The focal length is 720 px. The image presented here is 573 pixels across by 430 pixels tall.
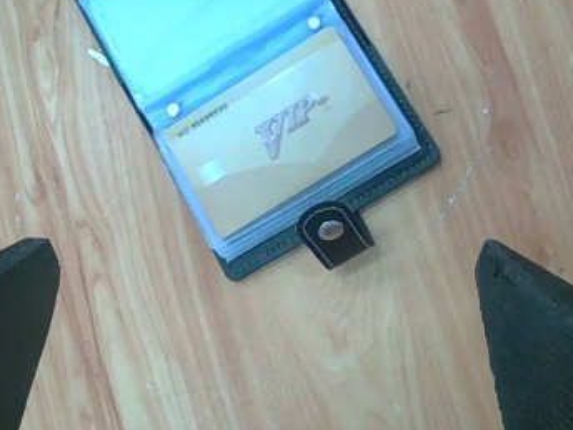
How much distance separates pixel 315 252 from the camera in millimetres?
279

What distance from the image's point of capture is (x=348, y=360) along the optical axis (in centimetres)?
30.3

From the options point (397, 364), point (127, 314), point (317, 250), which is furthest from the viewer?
point (127, 314)

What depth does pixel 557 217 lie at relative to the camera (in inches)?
11.41

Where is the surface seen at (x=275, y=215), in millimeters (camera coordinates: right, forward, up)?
(-4, 294, 0)

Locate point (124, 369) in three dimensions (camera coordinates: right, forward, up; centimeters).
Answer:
(-7.1, 31.9, -6.7)

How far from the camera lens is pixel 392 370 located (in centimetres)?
30.0

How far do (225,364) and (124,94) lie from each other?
0.13 meters

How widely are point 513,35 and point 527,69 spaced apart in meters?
0.01

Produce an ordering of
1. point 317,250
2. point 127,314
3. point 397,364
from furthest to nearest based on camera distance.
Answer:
point 127,314 → point 397,364 → point 317,250

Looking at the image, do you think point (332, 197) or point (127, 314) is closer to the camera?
point (332, 197)

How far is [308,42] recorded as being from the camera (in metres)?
0.30

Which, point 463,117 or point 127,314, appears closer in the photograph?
point 463,117

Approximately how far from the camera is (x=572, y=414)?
10.0 cm

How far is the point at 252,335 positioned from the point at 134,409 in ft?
0.20

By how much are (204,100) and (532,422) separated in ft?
0.72

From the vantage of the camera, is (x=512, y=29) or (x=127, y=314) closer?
(x=512, y=29)

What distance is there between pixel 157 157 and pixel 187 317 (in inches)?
2.82

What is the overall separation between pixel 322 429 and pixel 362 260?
72 mm

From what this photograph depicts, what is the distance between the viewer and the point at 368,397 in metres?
0.30

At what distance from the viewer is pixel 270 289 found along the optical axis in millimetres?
309

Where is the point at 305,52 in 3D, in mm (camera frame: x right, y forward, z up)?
(8, 295, 68)

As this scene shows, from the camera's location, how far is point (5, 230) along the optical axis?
331mm
